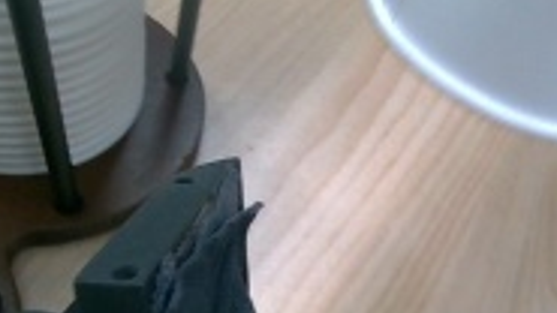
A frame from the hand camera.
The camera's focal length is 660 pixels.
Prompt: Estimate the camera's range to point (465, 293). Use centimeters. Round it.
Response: The camera is 23 cm from point (465, 293).

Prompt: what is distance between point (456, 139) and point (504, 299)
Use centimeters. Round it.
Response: Around 8 cm.

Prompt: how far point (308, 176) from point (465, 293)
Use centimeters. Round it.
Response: The distance is about 7 cm.

